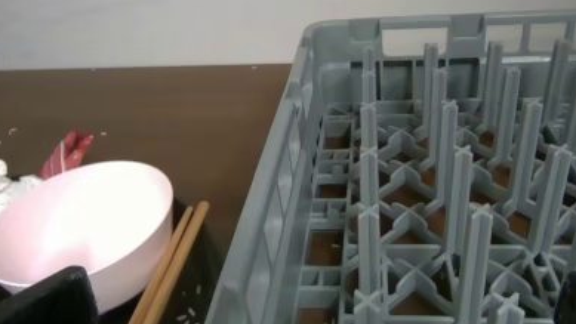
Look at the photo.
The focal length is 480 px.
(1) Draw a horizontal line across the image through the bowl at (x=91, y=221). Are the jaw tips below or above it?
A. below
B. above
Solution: A
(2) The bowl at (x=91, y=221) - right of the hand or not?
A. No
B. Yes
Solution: A
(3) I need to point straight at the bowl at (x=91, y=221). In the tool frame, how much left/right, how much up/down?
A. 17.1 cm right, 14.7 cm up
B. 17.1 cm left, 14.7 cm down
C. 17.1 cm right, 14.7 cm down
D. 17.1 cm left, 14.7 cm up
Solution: B
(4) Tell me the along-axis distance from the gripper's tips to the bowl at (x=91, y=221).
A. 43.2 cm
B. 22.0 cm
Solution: B
